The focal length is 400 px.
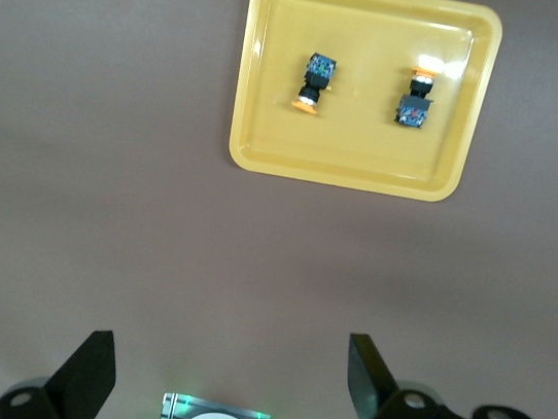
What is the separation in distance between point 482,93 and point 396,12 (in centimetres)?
16.0

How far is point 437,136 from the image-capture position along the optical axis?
0.588 meters

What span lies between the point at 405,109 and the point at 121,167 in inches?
16.64

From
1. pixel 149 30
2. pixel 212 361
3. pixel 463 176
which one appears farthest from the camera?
pixel 212 361

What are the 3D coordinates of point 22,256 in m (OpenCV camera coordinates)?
(-0.427, 0.079, 0.642)

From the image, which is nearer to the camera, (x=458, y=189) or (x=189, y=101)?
(x=189, y=101)

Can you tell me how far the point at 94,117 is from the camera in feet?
1.895

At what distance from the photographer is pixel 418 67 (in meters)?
0.560

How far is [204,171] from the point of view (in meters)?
0.601

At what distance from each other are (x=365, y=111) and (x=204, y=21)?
26.2 cm

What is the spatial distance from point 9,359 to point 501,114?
2.984ft

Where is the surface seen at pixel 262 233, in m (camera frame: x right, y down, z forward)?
(-0.027, 0.037, 0.628)

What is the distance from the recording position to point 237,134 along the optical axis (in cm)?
56.5

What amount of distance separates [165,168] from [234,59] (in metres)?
0.191

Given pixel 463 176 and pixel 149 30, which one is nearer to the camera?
pixel 149 30

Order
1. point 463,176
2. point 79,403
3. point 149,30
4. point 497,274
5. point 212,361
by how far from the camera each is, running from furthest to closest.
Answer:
point 212,361 → point 497,274 → point 463,176 → point 149,30 → point 79,403

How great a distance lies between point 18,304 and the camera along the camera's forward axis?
667 mm

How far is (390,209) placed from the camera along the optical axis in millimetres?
617

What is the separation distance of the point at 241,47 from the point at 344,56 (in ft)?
0.476

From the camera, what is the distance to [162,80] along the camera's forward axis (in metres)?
0.563

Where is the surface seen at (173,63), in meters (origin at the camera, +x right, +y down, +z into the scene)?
(-0.151, -0.209, 0.556)

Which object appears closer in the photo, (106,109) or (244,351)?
(106,109)

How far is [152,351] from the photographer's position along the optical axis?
0.691 metres
